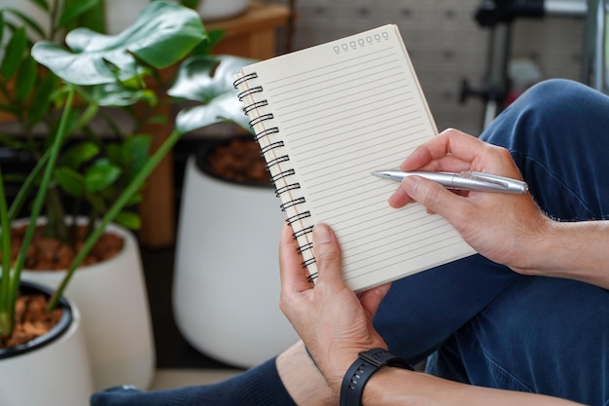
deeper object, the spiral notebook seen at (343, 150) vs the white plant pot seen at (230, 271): The white plant pot.
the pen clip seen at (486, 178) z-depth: 108.0 cm.
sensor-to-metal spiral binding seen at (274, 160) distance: 113.8 cm.
